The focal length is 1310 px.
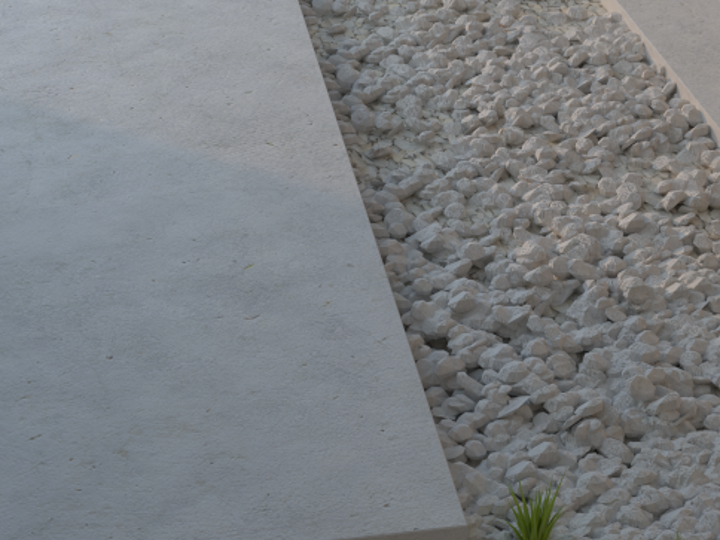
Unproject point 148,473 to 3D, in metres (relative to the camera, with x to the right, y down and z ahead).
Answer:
(-0.33, 0.31, 2.00)

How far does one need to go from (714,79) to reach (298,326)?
138 centimetres

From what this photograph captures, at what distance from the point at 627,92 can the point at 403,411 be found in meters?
1.36

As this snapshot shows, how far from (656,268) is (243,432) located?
0.94m

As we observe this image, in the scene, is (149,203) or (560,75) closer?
(149,203)

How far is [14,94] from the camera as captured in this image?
302cm

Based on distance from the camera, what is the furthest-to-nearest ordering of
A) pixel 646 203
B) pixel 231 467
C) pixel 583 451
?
pixel 646 203
pixel 583 451
pixel 231 467

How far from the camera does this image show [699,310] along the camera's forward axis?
97.2 inches

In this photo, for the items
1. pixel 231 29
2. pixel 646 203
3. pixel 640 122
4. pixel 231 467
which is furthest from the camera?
pixel 231 29

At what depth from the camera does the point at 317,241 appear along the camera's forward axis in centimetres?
252

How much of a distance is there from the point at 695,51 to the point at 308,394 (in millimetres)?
1614

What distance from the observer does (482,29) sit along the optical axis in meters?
3.44

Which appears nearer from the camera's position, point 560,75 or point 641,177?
point 641,177

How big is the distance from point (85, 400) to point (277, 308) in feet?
1.30

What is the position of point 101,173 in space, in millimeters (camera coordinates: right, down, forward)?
(-543, -204, 2730)

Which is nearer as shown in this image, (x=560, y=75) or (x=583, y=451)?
(x=583, y=451)

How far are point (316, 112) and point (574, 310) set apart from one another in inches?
31.3

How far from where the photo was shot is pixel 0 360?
2224 millimetres

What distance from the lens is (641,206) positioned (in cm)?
282

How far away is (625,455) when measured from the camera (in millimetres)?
2165

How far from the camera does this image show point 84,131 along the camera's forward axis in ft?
9.44

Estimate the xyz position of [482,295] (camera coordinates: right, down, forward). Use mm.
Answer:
(226, 47, 2471)

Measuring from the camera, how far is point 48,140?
2.85 meters
